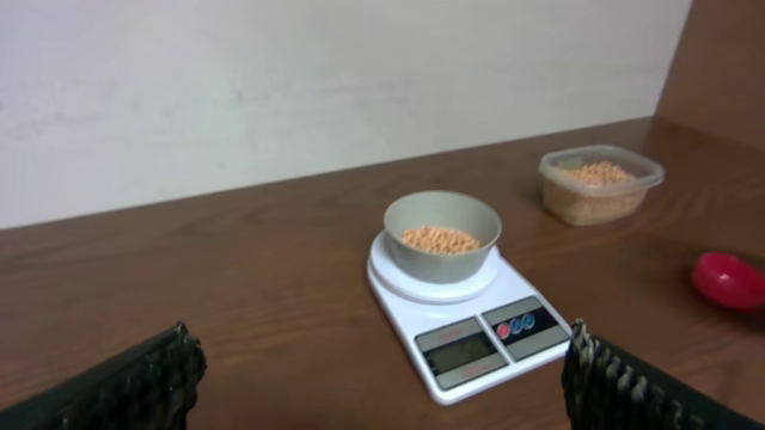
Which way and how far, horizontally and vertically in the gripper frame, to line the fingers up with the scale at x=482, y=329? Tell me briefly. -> It's 90 millimeters to the right and 182 millimeters down.
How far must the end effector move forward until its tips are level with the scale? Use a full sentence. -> The approach depth from the fingertips to the scale is about 208 millimeters.
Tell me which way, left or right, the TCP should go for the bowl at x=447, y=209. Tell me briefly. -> Measured against the claw, the bowl at x=447, y=209 lies right.
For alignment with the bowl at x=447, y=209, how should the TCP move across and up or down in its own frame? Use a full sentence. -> It's 71 millimeters to the right and 121 millimeters down in the gripper's frame.
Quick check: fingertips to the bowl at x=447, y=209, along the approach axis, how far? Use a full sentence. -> Counting only the direction the gripper points, the bowl at x=447, y=209 is ahead of the jaw tips by 339 millimeters.
